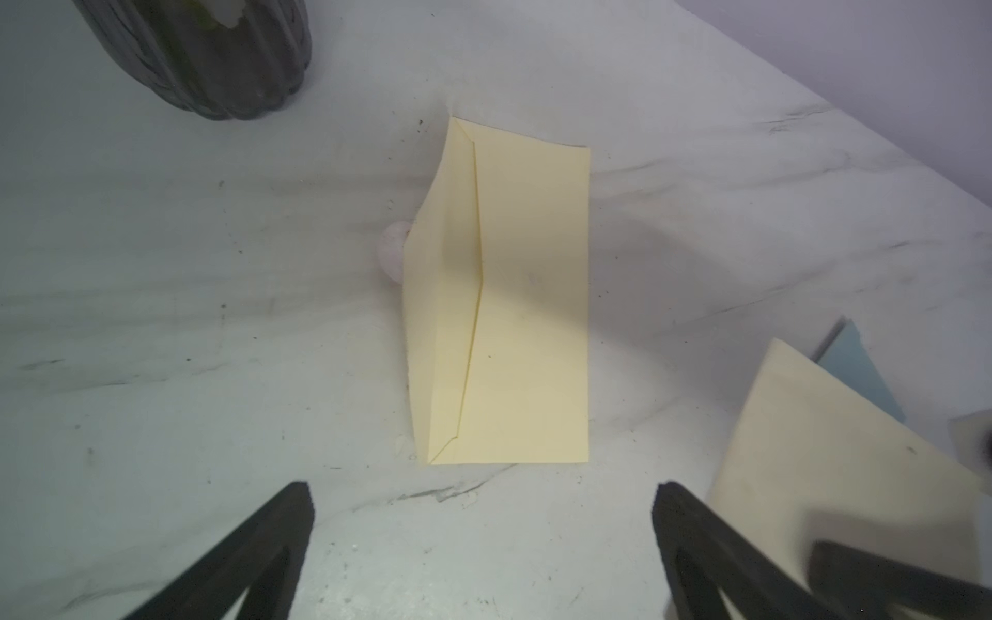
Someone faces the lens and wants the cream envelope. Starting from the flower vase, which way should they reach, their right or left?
left
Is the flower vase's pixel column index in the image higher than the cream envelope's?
no
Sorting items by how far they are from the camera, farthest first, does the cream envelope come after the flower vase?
no
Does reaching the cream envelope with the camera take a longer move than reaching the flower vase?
yes
